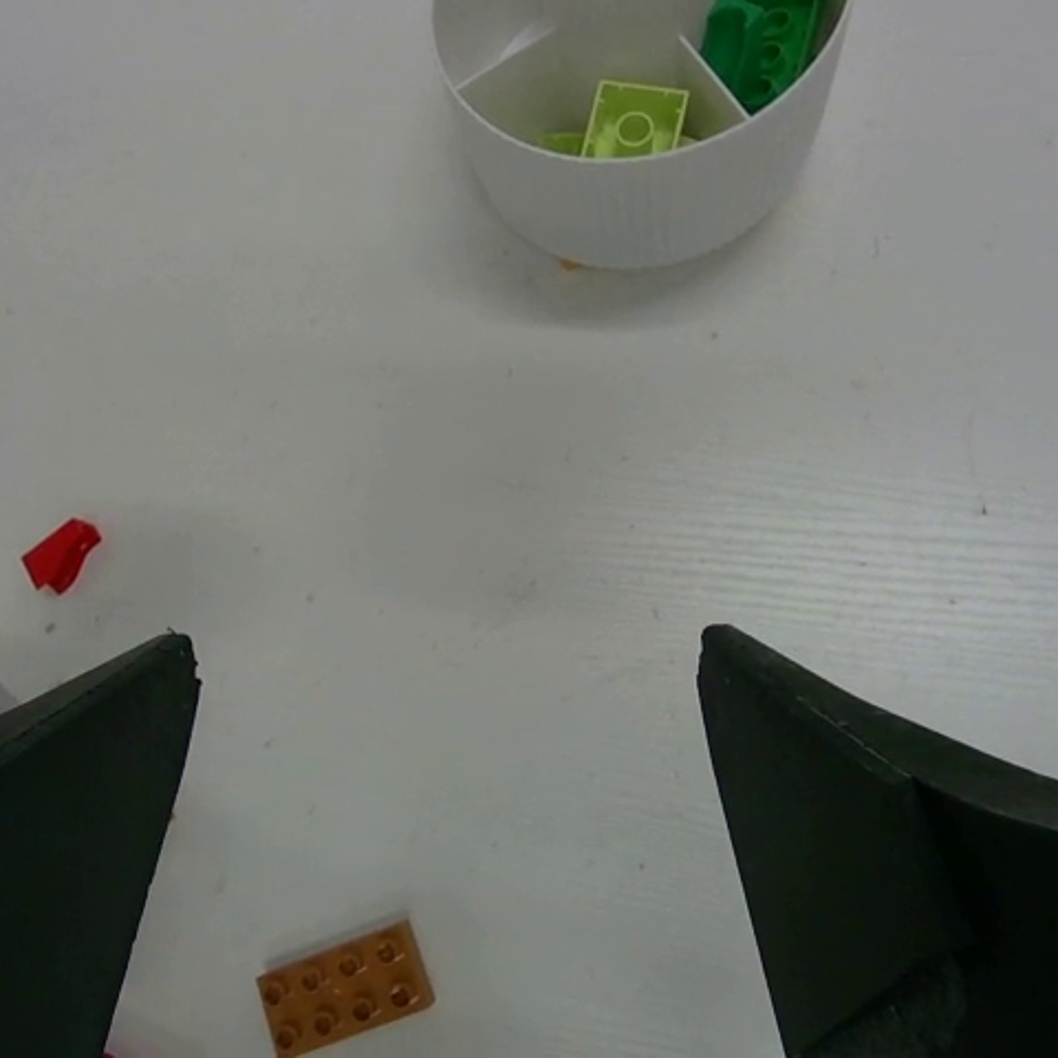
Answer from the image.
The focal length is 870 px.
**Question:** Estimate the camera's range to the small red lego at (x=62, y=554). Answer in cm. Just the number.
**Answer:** 39.3

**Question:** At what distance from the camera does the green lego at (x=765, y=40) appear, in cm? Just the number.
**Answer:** 32.0

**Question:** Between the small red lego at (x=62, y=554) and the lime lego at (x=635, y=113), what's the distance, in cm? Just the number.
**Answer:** 30.3

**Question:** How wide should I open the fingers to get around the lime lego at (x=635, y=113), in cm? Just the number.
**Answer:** 3.3

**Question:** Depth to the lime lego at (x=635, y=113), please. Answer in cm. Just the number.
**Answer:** 30.3

